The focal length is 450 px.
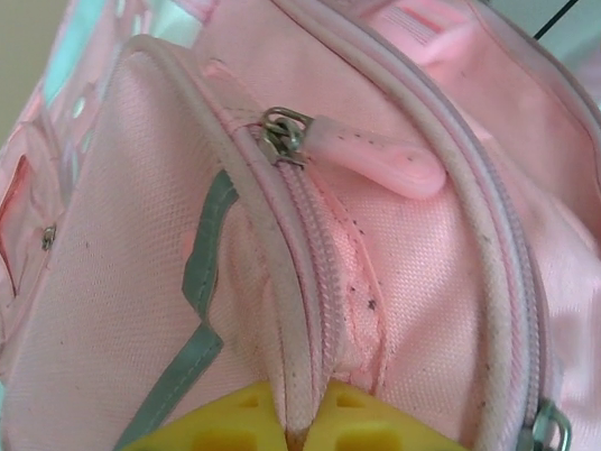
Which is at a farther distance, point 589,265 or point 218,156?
point 589,265

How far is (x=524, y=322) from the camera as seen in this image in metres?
0.08

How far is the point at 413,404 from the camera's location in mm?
87

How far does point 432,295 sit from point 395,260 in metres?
0.01

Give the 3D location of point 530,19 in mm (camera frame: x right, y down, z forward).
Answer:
(145, -130, 286)

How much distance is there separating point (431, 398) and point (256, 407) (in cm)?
3.4

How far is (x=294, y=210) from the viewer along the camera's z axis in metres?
0.08

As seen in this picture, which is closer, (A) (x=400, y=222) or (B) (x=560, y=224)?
(A) (x=400, y=222)

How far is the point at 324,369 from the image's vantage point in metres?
0.08

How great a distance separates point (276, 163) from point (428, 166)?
0.107 feet

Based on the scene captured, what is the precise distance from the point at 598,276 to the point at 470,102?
8.0 centimetres

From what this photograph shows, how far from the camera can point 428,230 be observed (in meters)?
0.09

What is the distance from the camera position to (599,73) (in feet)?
0.86

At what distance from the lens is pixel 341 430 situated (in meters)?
0.07

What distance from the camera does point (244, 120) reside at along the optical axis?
93 millimetres

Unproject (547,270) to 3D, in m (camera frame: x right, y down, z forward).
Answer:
(0.064, 0.012, 0.116)

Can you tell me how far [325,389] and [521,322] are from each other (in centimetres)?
3.9

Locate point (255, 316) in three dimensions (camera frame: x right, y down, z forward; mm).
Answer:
(-9, 18, 85)

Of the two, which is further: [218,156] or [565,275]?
[565,275]

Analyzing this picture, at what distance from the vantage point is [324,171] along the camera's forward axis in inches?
3.84
